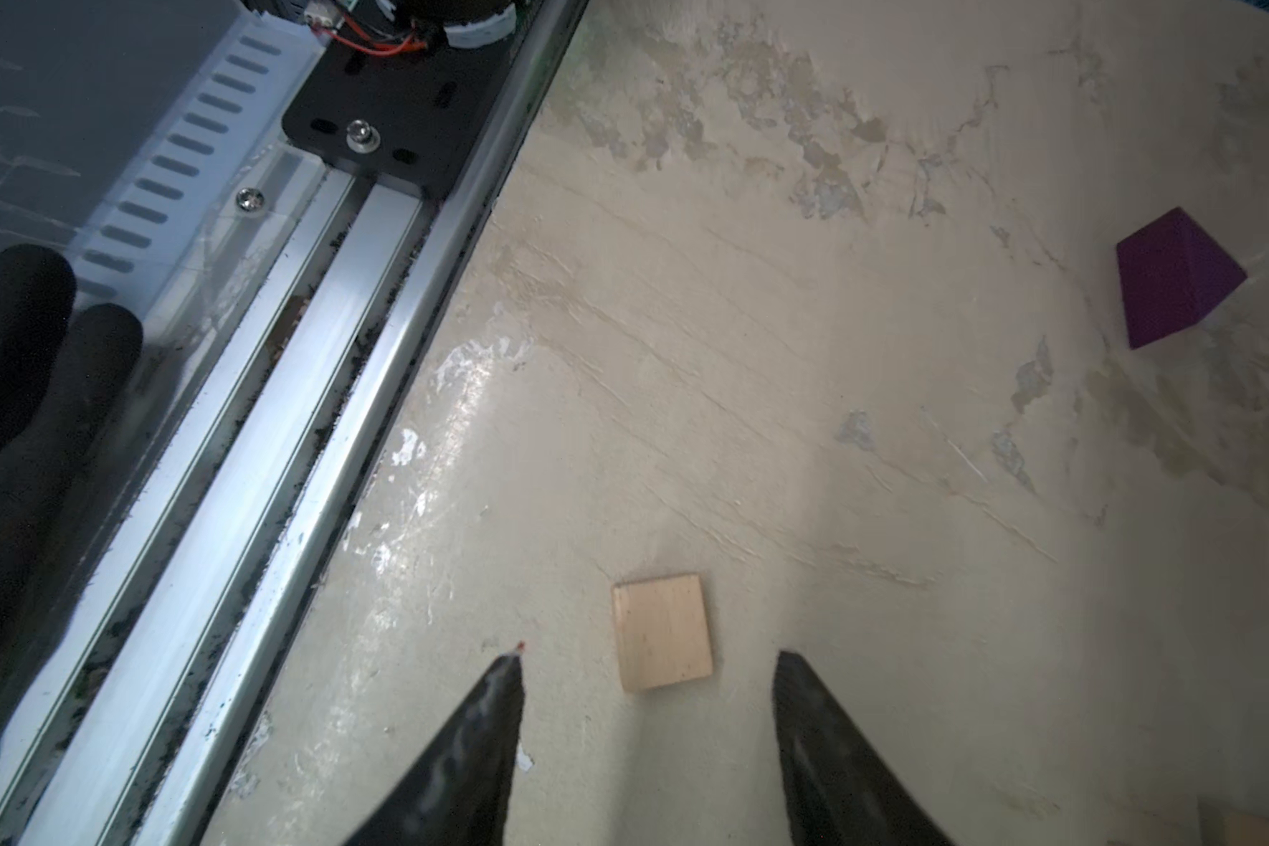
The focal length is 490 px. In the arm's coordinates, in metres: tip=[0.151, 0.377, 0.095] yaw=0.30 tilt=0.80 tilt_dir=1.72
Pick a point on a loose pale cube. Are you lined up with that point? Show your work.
Loose pale cube: at (662, 631)
Where the gripper would land if lowered straight down: (613, 650)
Error right in the picture ≈ 0.015 m
Error up in the picture ≈ 0.006 m
Picture right, in the arm's axes = (cos(yaw), sin(yaw)) = (cos(0.30), sin(0.30)) = (0.955, 0.296)
Picture up, in the arm's axes = (-sin(yaw), cos(yaw)) = (-0.296, 0.955)
Move = error right * picture right + error up * picture up = 0.015 * (0.955, 0.296) + 0.006 * (-0.296, 0.955) = (0.013, 0.010) m
New position = tip + move = (0.151, 0.377) + (0.013, 0.010) = (0.164, 0.387) m
Distance to move = sqrt(0.013^2 + 0.010^2) = 0.016 m
Lined up (within 0.02 m)? 0.016 < 0.02, so yes
